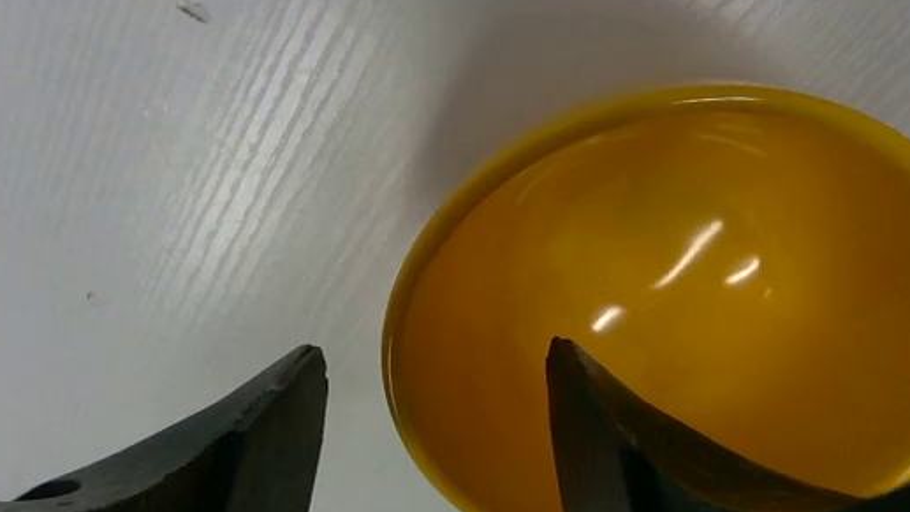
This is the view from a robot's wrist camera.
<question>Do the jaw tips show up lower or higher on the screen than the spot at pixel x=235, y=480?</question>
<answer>higher</answer>
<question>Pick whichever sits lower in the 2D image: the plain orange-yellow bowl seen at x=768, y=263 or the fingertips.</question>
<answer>the fingertips</answer>
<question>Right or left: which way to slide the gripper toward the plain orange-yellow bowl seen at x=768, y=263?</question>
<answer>right</answer>
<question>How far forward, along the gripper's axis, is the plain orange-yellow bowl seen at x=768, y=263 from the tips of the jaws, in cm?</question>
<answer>2.9 centimetres</answer>
